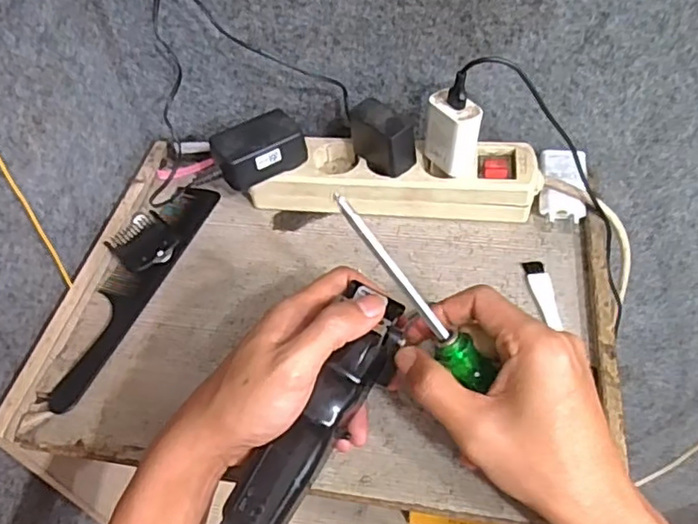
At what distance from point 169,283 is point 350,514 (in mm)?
316

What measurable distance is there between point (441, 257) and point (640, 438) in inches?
22.72

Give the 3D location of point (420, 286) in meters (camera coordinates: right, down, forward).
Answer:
(0.053, 0.018, 0.447)

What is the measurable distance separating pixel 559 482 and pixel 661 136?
1.045ft

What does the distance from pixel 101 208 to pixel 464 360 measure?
0.34 meters

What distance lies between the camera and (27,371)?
41.7 cm

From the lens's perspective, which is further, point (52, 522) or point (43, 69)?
point (52, 522)

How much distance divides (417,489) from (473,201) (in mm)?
219

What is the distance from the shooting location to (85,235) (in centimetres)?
48.7

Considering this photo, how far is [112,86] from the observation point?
1.657ft

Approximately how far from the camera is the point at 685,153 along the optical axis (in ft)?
1.60

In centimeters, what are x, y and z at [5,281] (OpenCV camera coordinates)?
(-23.3, 1.3, 40.6)

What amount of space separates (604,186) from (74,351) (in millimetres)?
455

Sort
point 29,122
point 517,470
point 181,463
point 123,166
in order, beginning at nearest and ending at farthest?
point 517,470, point 181,463, point 29,122, point 123,166

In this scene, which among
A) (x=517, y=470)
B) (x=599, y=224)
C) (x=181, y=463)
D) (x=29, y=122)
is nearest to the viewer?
(x=517, y=470)

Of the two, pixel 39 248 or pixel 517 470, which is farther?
pixel 39 248

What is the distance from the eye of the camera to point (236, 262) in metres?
0.48

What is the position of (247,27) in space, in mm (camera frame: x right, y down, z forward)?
(-79, -181, 462)

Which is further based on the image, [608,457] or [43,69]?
[43,69]

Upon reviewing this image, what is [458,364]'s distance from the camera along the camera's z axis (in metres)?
0.33

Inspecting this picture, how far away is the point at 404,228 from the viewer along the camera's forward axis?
0.49 meters

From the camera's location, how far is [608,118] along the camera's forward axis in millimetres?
475

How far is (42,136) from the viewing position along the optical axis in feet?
1.41
